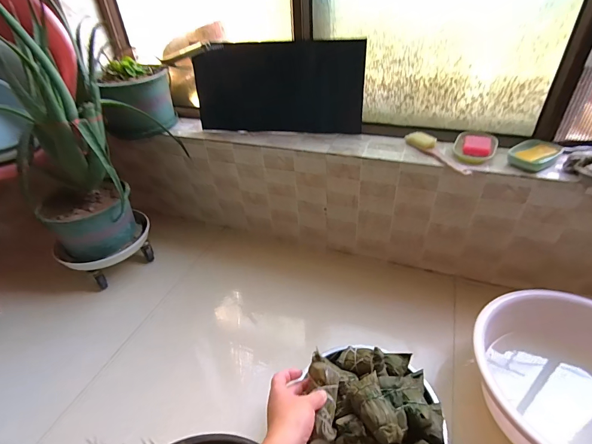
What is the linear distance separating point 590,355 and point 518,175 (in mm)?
440

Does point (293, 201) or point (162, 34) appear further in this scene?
point (162, 34)

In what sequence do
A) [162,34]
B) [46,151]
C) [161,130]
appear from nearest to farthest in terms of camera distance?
[46,151], [161,130], [162,34]

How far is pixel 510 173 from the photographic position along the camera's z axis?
2.537 feet

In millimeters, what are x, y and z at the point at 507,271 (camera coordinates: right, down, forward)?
(590, 139, 941)

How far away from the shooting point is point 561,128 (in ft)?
2.620

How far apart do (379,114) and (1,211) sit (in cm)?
135.0

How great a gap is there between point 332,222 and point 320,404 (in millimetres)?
653

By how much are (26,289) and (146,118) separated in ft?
2.749

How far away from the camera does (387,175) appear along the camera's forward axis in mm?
894

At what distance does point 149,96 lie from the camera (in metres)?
1.030

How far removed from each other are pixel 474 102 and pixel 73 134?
1.040 metres

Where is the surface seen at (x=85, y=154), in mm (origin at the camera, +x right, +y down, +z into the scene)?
(-563, -182, 906)

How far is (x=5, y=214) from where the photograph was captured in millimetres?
1222

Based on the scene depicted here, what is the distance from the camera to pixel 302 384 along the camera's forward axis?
506 mm

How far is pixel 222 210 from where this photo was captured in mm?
1231

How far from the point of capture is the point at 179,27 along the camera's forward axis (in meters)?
1.256

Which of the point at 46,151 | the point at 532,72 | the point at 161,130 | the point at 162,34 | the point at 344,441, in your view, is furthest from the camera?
the point at 162,34

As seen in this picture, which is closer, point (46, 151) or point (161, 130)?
point (46, 151)

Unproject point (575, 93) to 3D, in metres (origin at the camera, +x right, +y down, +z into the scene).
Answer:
(0.627, -0.287, 0.757)

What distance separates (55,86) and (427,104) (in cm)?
95.5

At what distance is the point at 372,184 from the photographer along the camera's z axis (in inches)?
36.52

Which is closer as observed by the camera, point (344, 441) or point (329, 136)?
point (344, 441)
